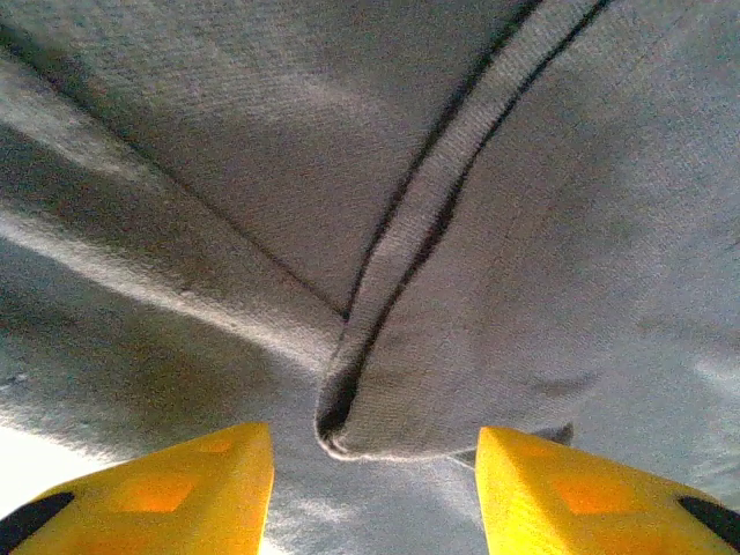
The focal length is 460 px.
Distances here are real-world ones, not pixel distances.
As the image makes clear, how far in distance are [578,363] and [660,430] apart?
0.086 m

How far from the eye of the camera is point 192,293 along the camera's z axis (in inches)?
3.41

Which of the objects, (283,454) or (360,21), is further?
(283,454)

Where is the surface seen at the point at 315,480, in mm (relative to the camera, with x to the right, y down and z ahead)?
(-15, 59, 134)

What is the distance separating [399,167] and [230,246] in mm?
35

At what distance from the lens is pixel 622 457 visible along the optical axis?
19.5 centimetres

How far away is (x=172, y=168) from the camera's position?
73 mm

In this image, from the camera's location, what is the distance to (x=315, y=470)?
0.430 feet

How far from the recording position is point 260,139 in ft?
0.245

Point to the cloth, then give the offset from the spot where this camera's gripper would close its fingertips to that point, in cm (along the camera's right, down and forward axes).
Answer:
[347, 422], offset (-0.7, 0.2, 2.3)

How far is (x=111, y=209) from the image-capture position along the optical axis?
0.238ft

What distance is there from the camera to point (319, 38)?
0.227 feet

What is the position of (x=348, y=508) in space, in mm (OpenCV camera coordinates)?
(-6, 75, 150)

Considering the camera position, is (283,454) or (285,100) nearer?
(285,100)

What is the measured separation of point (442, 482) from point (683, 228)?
0.111 m

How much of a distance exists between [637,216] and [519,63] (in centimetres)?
5.7

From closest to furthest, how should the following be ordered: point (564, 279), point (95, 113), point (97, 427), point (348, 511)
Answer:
point (95, 113), point (97, 427), point (564, 279), point (348, 511)

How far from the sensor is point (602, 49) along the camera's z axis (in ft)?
0.279
